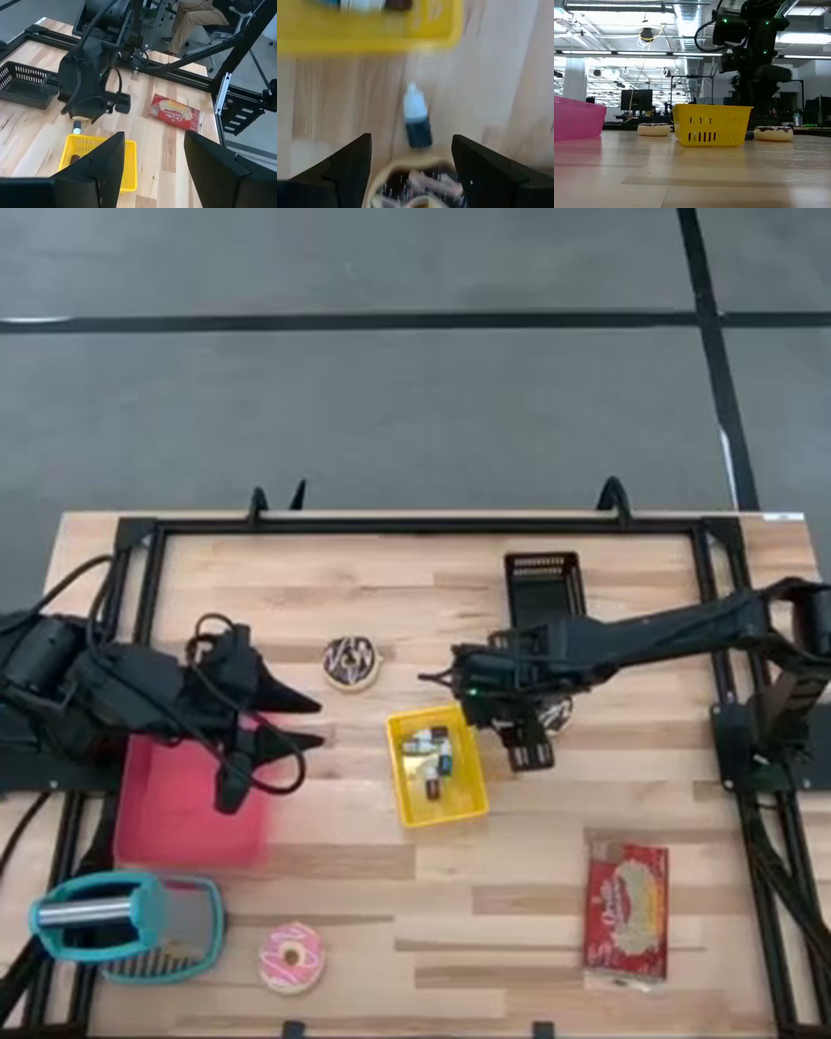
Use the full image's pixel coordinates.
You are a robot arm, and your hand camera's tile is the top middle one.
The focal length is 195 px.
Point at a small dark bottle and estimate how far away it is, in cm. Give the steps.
Location: (416, 123)
Opposite edges: (410, 83), (421, 147)
Span in the image = √((421 − 410)² + (147 − 83)²) = 65 px
True span ≈ 5.2 cm
Distance from the camera = focal length × true span / span in the image = 195 × 5.2 / 65 = 15.6 cm
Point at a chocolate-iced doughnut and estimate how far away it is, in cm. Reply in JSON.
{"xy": [412, 193], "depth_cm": 13.7}
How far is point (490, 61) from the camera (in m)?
0.156
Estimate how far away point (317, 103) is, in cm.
14.6
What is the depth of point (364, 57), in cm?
14.3
